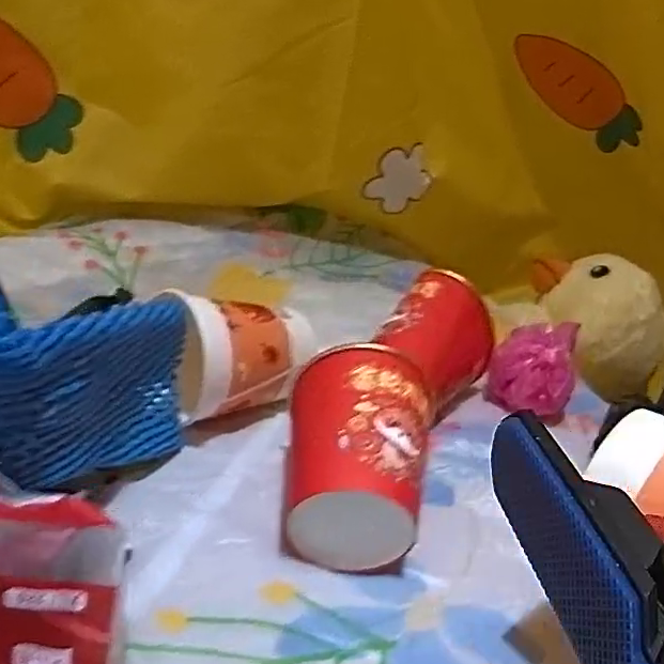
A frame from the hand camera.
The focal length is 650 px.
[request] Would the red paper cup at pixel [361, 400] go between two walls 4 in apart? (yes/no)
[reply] Yes
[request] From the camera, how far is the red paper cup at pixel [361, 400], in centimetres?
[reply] 26.4 cm
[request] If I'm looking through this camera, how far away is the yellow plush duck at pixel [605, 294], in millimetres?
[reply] 515 mm
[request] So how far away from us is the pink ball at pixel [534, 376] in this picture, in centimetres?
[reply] 35.5 cm
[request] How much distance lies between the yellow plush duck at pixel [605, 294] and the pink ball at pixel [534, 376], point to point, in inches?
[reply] 8.7 in
